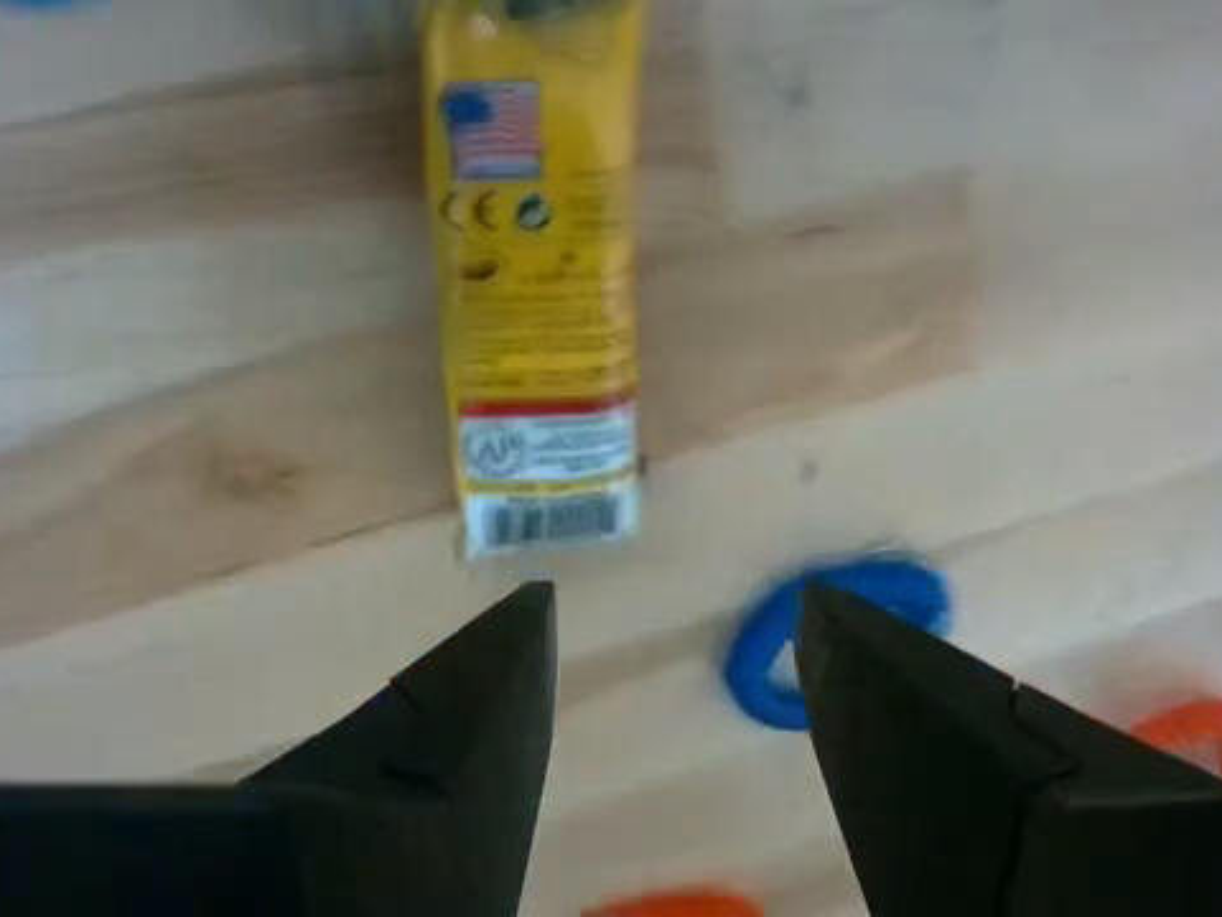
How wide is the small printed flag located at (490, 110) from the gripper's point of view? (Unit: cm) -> 1.3
